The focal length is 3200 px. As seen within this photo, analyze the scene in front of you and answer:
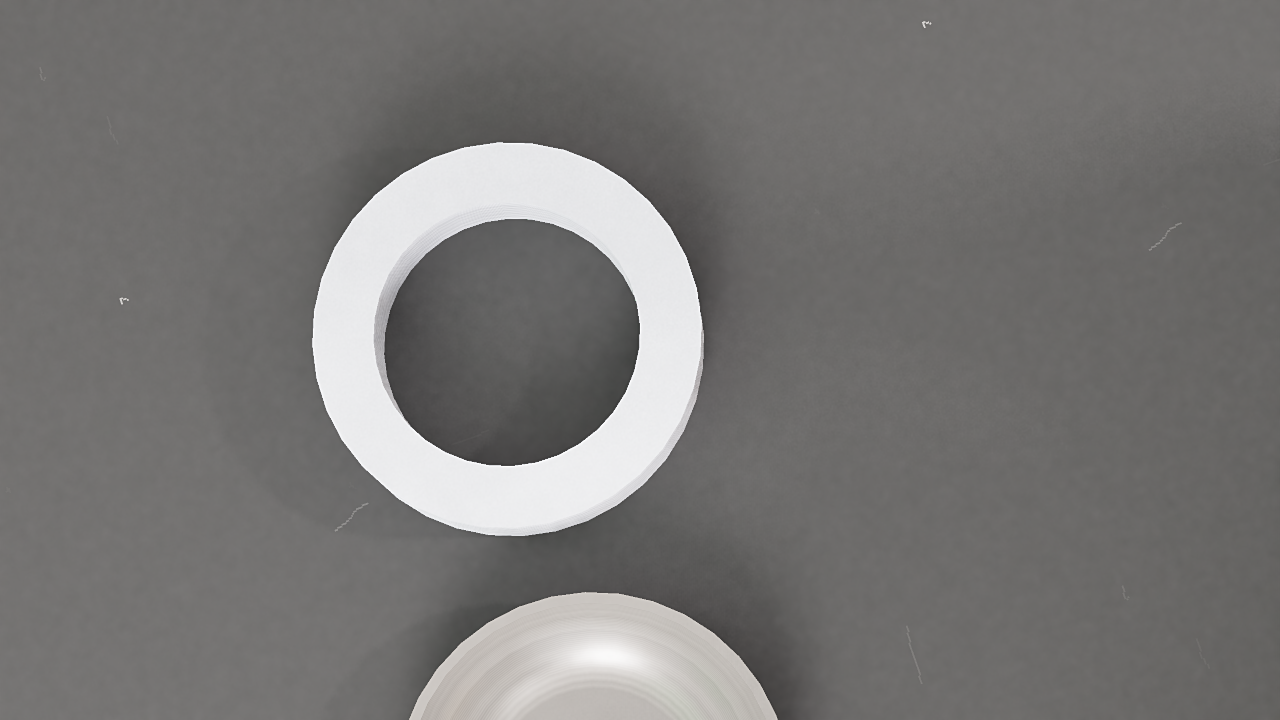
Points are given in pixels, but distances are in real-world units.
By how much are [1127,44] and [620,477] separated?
198 millimetres

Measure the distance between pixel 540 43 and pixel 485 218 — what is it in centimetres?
5.6

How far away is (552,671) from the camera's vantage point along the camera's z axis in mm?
912

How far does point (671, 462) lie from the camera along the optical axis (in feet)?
3.037

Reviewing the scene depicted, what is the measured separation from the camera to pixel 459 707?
0.906m

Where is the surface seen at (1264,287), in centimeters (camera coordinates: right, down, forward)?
(18.0, -2.1, 92.5)

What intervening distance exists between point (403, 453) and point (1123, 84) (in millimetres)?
236

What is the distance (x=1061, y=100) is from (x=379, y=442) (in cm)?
22.2

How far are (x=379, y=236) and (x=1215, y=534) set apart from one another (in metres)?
0.253

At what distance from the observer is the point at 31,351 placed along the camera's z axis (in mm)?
940

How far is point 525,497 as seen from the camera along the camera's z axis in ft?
2.959

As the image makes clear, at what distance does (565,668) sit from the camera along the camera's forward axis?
2.994ft

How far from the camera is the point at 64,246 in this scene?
94.4cm

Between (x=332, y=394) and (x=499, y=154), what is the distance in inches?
3.29

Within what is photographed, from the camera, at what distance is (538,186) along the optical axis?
91.6cm

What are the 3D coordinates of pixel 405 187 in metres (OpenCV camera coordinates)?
(-0.067, -0.049, 0.917)

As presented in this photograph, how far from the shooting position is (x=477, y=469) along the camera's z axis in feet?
2.966

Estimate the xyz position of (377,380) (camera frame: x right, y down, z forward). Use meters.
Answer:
(-0.074, 0.006, 0.909)
